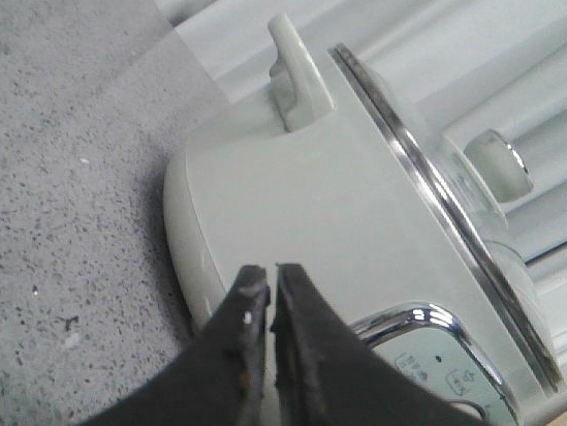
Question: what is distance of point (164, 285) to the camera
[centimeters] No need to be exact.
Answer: It's 28 centimeters away.

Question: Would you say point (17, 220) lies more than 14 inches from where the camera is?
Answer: no

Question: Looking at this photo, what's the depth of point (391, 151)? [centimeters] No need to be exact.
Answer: Depth: 23 centimeters.

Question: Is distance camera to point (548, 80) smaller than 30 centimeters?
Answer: no

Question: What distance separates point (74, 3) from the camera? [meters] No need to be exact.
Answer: Maybe 0.38 meters.

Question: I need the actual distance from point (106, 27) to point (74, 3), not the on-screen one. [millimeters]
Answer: Roughly 38 millimeters.

